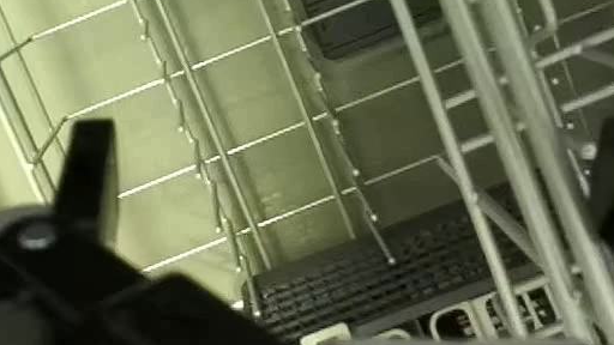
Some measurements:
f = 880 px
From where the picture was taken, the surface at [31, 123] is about 656 mm away.
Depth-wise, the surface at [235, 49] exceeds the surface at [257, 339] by 566 mm.
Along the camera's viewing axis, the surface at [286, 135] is 681 mm out.
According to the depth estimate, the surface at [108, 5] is 640 mm from the camera.
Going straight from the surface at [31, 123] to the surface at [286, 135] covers 196 mm.
